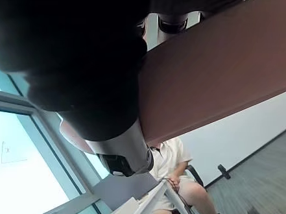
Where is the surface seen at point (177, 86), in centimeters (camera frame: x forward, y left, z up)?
(8.7, -1.5, 0.9)

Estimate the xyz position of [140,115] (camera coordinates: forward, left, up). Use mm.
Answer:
(91, 1, -4)

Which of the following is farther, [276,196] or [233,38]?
[276,196]

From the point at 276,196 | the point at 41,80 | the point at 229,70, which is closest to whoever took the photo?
the point at 41,80

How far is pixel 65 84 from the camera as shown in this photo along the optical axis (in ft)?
0.20

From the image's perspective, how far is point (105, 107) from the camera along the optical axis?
0.07 metres

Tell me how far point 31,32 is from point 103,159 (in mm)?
62

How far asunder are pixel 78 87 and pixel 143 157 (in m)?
0.06

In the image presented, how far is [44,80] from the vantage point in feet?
0.20

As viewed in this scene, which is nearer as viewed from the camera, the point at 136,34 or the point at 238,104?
the point at 136,34

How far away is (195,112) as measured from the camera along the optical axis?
0.09 metres

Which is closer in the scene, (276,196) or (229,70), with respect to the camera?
(229,70)

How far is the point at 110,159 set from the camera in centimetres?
9.1

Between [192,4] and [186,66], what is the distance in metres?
0.02

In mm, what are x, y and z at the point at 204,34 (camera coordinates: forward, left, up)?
(84, -24, 29)

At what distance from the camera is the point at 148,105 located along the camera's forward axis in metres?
0.09

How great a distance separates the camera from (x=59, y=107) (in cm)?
7.1

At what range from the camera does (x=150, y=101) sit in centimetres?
8.9

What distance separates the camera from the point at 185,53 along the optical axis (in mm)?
84

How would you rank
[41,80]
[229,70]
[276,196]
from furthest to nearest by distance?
[276,196] → [229,70] → [41,80]

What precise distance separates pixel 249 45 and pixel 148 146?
0.214 feet

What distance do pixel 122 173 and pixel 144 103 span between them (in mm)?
41

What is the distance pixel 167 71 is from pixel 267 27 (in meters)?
0.04
